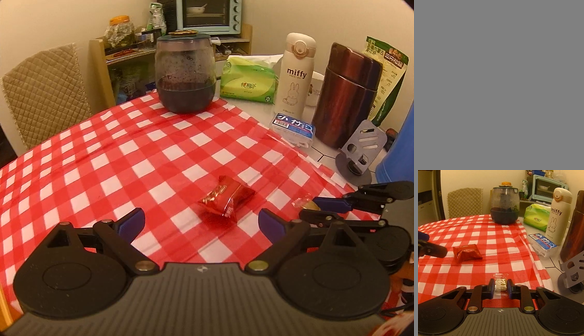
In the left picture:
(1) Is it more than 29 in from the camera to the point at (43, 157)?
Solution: no
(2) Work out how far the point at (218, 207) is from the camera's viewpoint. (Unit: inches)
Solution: Depth: 8.0 in.
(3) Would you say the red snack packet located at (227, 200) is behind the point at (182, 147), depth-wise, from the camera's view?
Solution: no
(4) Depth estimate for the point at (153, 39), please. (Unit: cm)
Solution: 79.3 cm.
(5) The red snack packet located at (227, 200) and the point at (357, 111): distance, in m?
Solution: 0.291 m
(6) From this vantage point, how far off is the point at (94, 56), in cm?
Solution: 77.2 cm.
